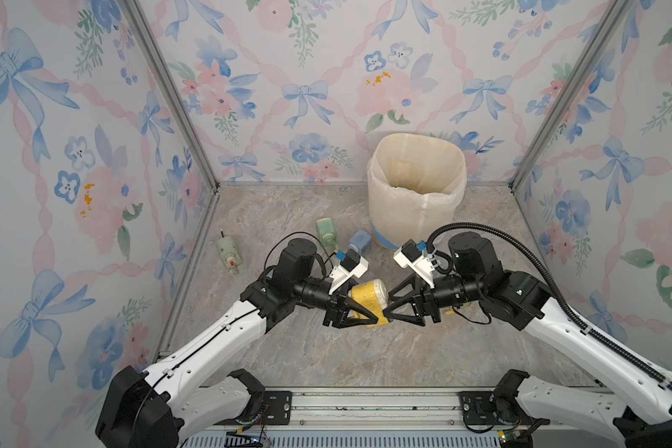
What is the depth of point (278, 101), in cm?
100.3
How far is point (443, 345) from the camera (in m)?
0.855
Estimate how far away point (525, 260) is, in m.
1.026
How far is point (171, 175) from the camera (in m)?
0.991
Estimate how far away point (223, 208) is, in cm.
115.7
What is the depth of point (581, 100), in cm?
93.2
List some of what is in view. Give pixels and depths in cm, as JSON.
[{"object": "pale green pencil sharpener", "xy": [229, 254], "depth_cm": 94.3}]
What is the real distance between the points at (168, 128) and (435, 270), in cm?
89.6
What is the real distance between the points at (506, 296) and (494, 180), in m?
0.886
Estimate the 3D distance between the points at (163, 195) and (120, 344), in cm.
41.9
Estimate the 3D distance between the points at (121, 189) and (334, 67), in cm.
64.8
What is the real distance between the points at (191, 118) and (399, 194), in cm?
74.2
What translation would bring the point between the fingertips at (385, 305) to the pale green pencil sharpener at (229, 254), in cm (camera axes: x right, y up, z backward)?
-42.7, 6.6, -30.7
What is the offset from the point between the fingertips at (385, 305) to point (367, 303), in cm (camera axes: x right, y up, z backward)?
-3.7, 1.0, 2.5
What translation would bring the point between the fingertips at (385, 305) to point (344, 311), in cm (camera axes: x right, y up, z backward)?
-8.3, 0.0, 3.7
